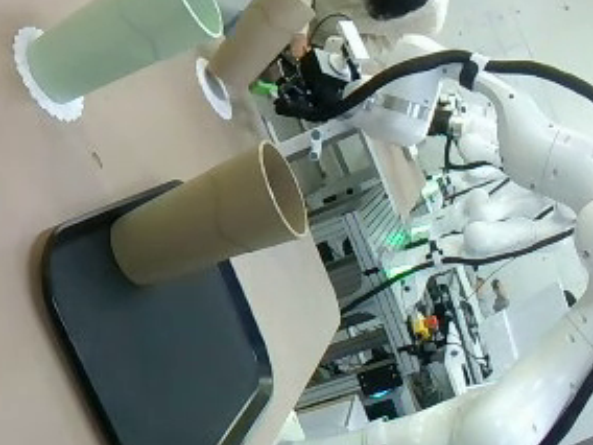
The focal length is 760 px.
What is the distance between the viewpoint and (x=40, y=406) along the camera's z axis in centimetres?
48.6

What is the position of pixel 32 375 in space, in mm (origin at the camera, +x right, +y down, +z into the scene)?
(-182, 104, 492)

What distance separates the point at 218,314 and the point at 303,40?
543 mm

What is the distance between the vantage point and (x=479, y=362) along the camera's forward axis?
289.6cm

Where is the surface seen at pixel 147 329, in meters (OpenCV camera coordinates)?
(-0.132, 0.094, 0.654)

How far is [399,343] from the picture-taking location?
2532 millimetres

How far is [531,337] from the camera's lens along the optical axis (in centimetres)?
267.2

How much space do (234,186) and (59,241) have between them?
0.145m

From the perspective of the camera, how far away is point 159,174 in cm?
80.0

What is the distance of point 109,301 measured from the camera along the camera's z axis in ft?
2.013

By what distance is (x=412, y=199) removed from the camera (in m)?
2.804

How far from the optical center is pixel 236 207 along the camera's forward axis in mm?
600

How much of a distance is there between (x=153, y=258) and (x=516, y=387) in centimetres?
60.7

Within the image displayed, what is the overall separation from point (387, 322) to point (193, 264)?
193.7 centimetres

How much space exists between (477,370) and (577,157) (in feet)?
6.286

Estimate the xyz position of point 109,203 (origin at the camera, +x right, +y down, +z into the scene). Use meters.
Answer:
(-0.170, -0.019, 0.678)

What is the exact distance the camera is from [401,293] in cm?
257.2
